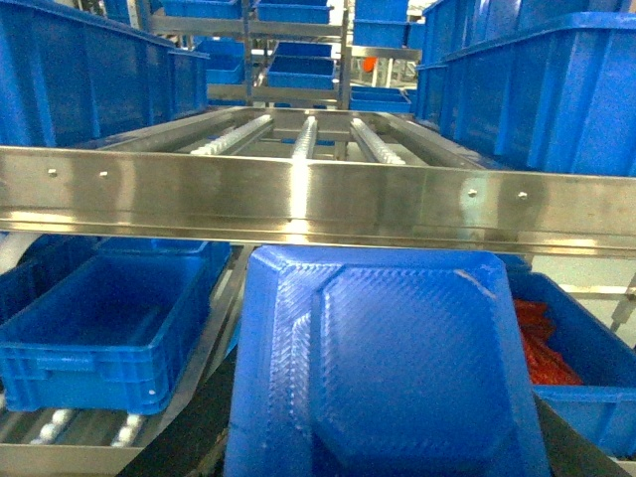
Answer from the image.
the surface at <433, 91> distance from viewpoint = 1037 millimeters
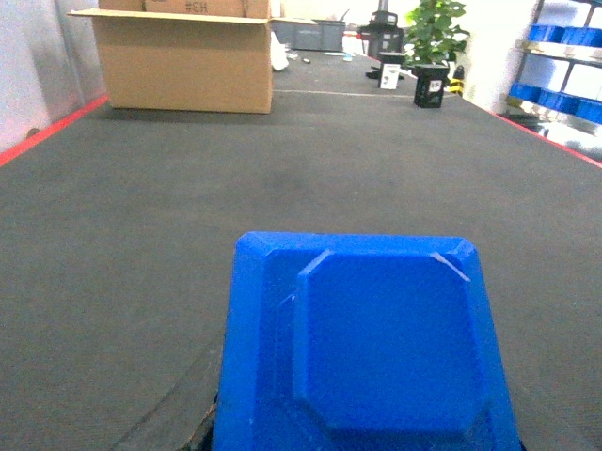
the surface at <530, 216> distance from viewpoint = 639 millimeters
